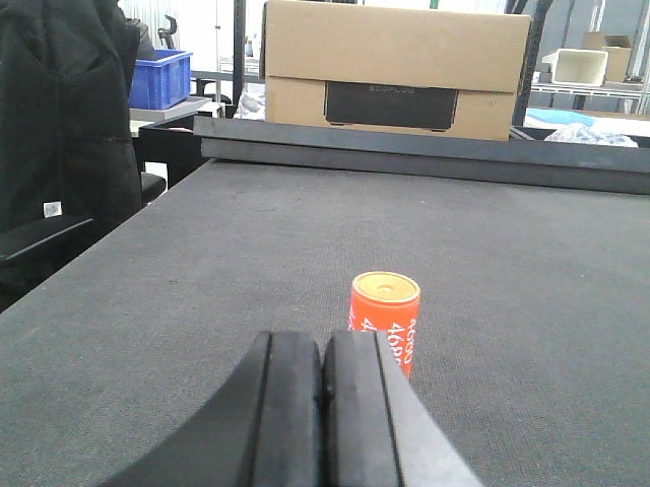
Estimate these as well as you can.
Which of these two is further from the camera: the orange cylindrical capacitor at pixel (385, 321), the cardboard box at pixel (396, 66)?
the cardboard box

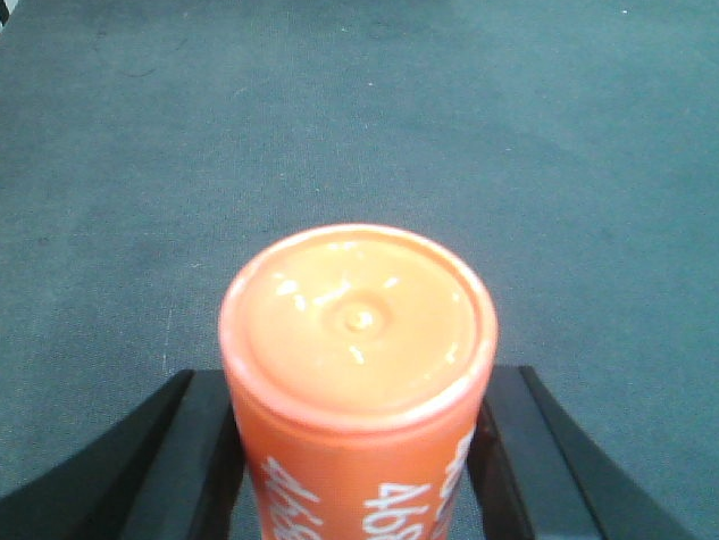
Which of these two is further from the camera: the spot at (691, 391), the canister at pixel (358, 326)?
the spot at (691, 391)

